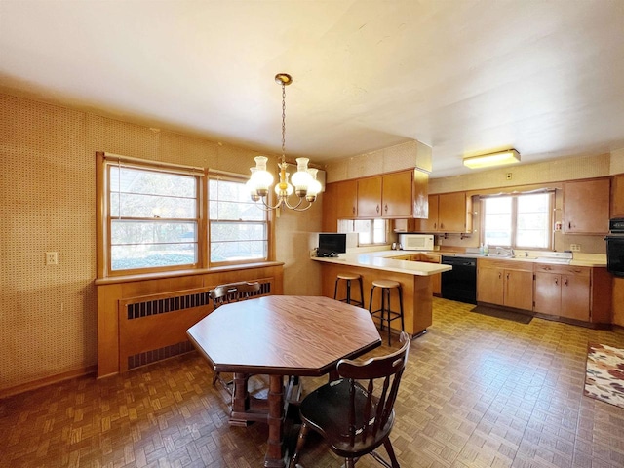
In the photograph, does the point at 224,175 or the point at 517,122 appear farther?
the point at 224,175

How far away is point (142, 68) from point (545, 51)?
2640 mm

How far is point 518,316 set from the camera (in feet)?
13.9

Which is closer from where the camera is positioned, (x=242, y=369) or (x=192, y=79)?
(x=242, y=369)

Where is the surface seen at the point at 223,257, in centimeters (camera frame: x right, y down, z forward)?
(-119, 32, 347)

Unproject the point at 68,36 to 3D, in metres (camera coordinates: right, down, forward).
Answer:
(-1.42, -1.16, 1.50)

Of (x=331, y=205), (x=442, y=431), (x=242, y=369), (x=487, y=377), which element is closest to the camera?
(x=242, y=369)

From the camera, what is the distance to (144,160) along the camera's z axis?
2.77 metres

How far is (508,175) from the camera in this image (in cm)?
474

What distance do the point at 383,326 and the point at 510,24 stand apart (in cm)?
340

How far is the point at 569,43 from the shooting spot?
5.00ft

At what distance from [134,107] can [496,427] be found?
13.1 ft

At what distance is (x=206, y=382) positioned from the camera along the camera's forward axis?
7.93 ft

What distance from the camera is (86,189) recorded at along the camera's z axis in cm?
251

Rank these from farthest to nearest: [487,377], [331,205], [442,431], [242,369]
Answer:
[331,205] → [487,377] → [442,431] → [242,369]

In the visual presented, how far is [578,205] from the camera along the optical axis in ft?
13.2

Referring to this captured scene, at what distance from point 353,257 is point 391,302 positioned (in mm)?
1089

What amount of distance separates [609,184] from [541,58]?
3.58 m

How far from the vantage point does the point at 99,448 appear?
1661mm

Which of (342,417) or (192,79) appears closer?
(342,417)

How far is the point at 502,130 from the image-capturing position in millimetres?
2900

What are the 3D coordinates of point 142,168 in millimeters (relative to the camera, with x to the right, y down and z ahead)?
(-1848, -719, 2805)

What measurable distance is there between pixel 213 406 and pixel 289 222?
8.54 feet
